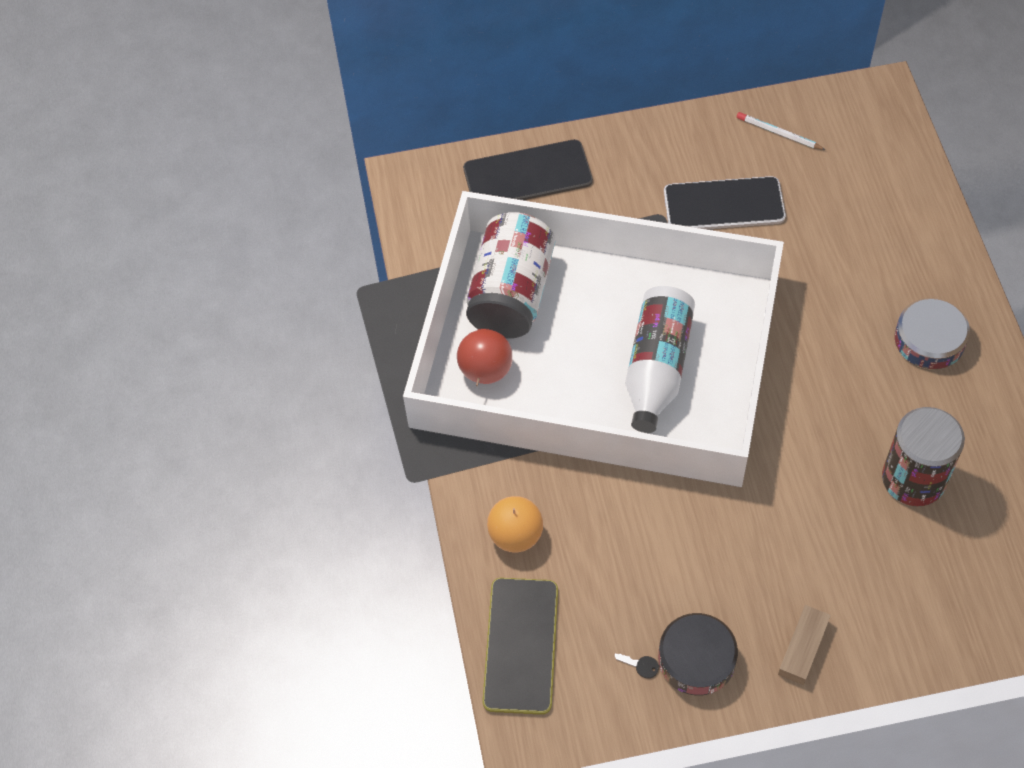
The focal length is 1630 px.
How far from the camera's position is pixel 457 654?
2.551m

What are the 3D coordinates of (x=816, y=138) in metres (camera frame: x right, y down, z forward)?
(0.401, -0.323, 2.150)

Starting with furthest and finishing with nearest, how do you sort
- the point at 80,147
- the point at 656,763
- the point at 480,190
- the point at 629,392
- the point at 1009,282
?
the point at 80,147 → the point at 1009,282 → the point at 480,190 → the point at 629,392 → the point at 656,763

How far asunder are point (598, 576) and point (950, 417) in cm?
43.0

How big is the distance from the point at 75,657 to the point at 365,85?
3.382ft

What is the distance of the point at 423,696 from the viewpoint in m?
2.518

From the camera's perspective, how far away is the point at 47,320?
2.890 meters

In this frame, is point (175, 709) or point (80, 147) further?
point (80, 147)

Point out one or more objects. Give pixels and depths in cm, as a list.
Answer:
- phone [520,646]: 180.0 cm
- jar [510,274]: 194.9 cm

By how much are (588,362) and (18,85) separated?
167.4cm

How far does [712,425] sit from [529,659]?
14.34 inches

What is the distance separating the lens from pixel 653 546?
1.864 m

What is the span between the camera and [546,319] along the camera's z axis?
2.018 metres

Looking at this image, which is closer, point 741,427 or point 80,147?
point 741,427

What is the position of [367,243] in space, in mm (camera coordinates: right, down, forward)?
(-261, -254, 2950)

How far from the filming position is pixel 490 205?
6.668 ft

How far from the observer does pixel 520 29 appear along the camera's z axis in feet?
7.160

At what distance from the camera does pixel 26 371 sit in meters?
2.838
